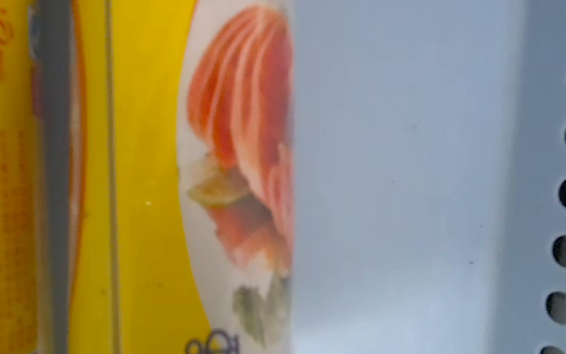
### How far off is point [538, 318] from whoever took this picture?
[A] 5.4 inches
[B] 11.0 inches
A

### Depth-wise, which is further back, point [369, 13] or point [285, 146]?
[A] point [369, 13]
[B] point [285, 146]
A

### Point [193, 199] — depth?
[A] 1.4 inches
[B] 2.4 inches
B

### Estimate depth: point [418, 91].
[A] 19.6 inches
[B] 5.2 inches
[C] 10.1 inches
B

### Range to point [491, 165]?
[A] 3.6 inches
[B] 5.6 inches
B

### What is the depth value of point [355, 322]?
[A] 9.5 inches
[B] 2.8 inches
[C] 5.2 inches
C

